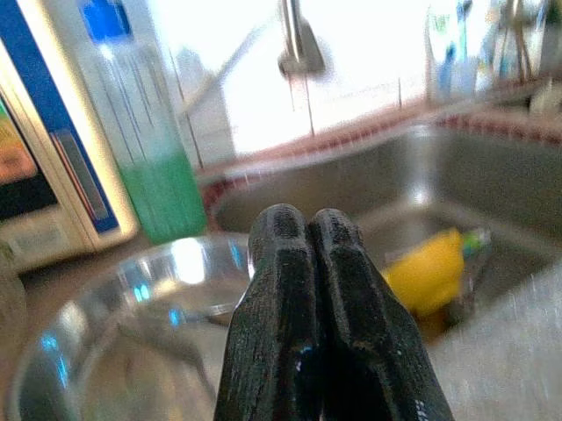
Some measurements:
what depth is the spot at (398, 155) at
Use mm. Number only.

559

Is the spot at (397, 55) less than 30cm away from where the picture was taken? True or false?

False

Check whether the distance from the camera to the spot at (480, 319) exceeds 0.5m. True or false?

False

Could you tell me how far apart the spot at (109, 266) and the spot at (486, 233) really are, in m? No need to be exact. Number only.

0.49

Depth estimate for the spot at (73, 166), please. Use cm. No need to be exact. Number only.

28

